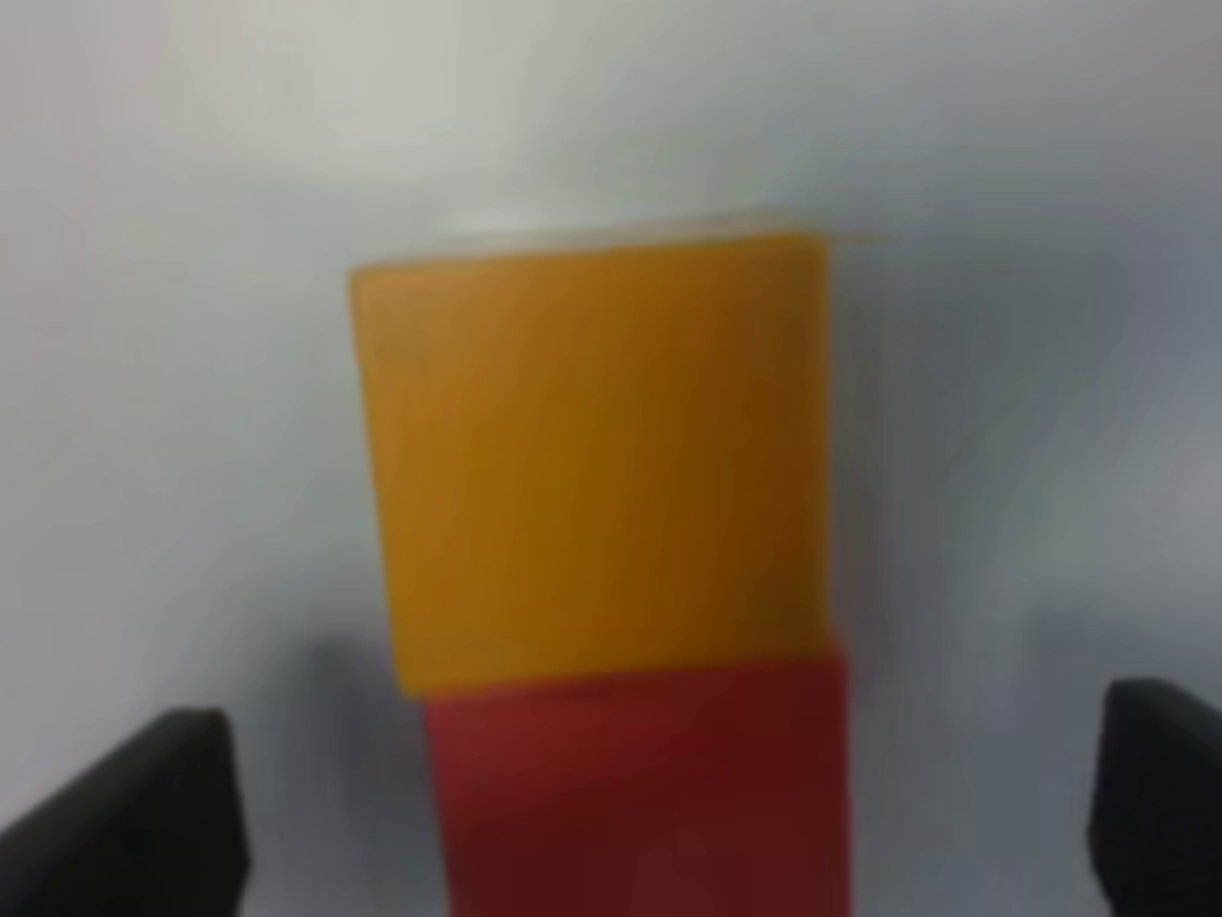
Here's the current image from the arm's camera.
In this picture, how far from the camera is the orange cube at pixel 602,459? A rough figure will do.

4 inches

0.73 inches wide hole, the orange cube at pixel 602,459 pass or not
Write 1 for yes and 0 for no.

0

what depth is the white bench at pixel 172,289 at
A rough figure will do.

5 inches

